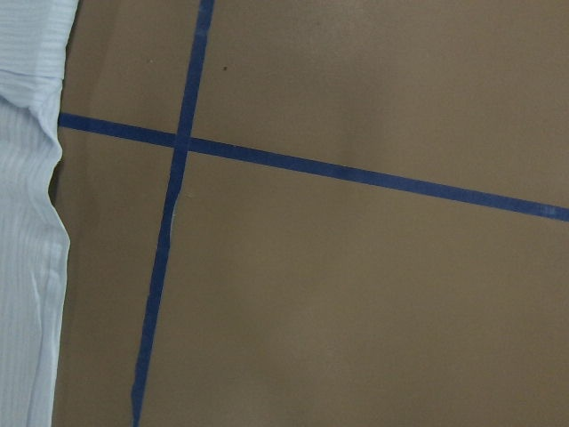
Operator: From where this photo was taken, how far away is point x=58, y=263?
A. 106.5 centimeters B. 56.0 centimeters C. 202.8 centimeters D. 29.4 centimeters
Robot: D
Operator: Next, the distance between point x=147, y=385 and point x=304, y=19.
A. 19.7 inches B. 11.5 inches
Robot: B
